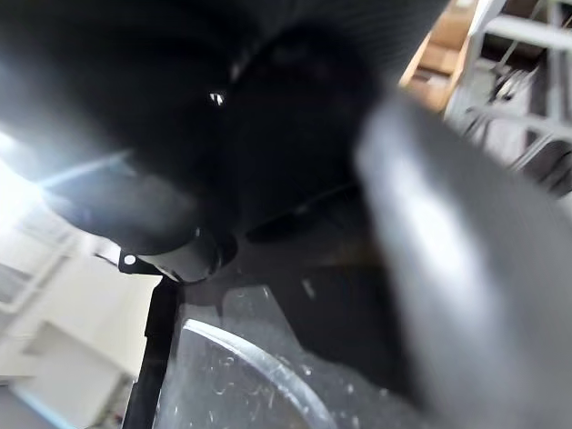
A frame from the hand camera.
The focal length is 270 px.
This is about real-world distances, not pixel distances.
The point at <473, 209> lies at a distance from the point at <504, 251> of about 0.011 m.
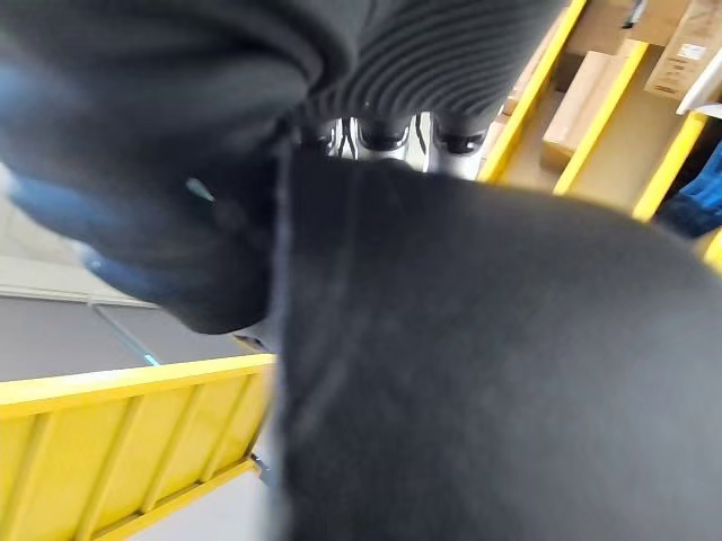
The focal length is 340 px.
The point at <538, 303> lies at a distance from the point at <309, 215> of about 0.037 m.
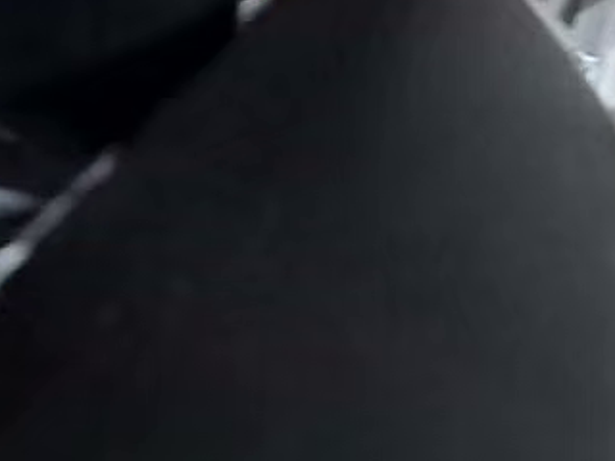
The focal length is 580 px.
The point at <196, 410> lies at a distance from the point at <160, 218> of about 0.016 m.
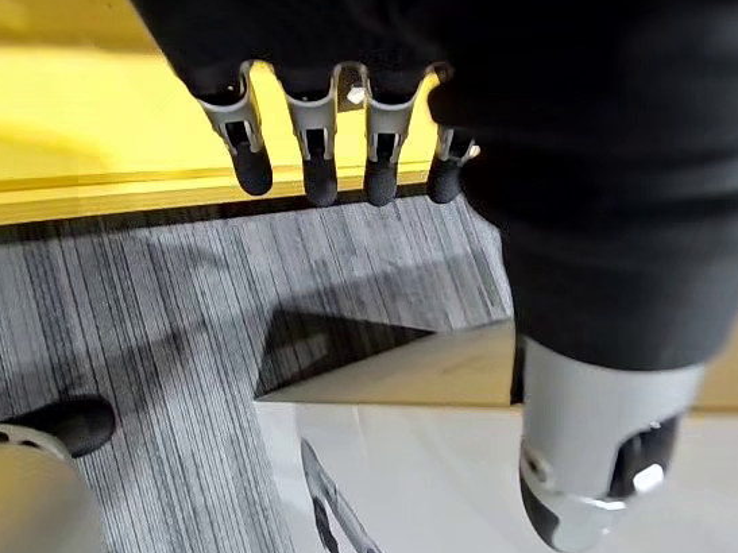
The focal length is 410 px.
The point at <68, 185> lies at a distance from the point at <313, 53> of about 0.337 m.
